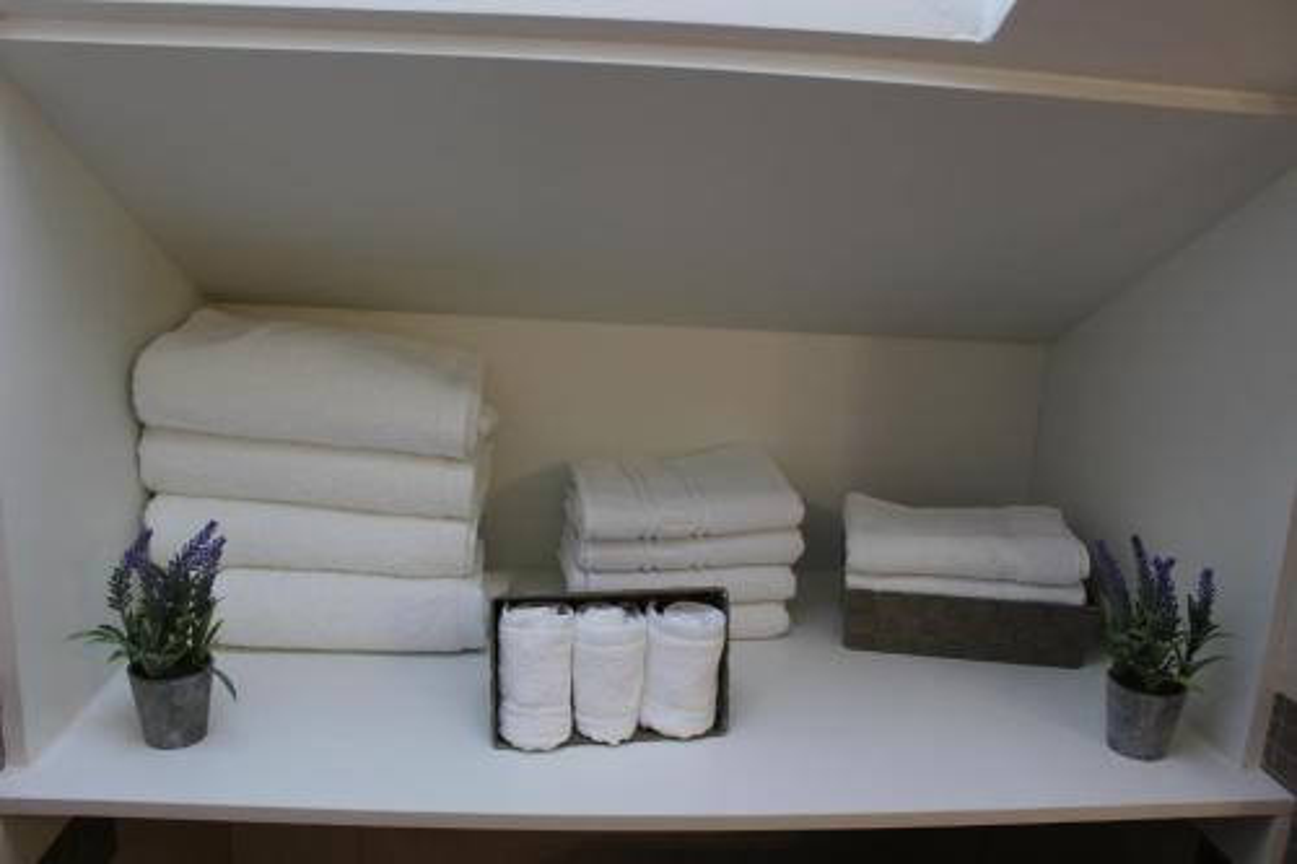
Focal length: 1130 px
depth to the potted lavender plant located at column 167, row 636 = 99.5 cm
sensor-to-gray ceramic pot located at column 1142, row 720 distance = 102.3 cm
lens-to-folded white towel located at column 309, row 385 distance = 113.0 cm
straight-line distance the folded white towel located at column 309, row 385 to the woven brown basket located at column 971, row 629 = 73.4 cm
distance from camera to the woven brown basket located at column 971, row 629 = 120.4 cm
viewer distance to the stack of folded white towel located at column 322, row 481 = 114.4 cm
pixel column 1038, row 592 vs pixel column 686, row 128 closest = pixel column 686, row 128
depth at pixel column 654, row 515 = 117.4 cm
